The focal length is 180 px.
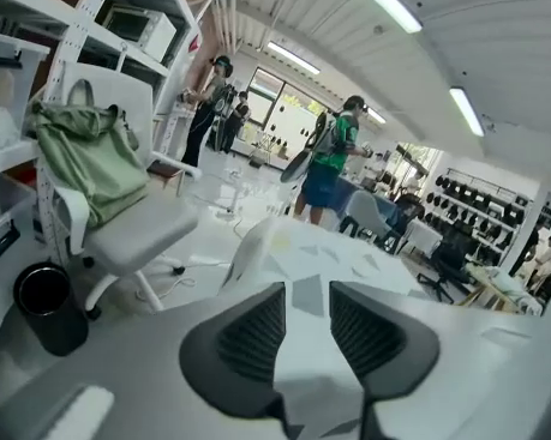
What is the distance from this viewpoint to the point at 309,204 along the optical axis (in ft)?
6.240

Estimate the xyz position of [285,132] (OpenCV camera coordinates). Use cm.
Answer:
(21.2, -244.8, 472.4)

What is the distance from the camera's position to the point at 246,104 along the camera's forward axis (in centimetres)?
390.1

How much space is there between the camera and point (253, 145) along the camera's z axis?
485.3 cm

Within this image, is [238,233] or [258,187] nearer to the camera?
[238,233]

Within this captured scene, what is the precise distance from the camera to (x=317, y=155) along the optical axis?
171.1cm

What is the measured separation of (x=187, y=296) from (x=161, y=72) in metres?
1.491

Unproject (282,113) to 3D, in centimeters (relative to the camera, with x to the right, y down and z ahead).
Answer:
(11.6, -291.8, 447.7)

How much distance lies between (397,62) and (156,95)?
10.920 ft

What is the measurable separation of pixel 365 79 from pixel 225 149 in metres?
3.673

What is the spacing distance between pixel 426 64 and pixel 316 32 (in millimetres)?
1945

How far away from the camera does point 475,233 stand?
206.4 cm

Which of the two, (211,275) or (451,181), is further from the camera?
(451,181)

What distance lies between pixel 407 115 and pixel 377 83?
4.256 ft

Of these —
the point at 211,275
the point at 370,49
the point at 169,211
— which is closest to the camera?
the point at 169,211

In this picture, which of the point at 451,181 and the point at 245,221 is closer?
the point at 245,221

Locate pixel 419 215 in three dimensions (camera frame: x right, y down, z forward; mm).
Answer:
(3192, -35, 3276)

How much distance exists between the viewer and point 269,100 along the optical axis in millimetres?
4298

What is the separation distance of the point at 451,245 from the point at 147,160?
3267 millimetres

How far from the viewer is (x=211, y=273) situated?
1171 millimetres

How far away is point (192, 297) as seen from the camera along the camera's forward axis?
96.7 cm

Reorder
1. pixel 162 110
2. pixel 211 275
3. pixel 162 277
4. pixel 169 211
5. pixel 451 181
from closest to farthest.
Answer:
pixel 169 211 < pixel 162 277 < pixel 211 275 < pixel 162 110 < pixel 451 181

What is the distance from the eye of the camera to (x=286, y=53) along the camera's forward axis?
8.999 ft
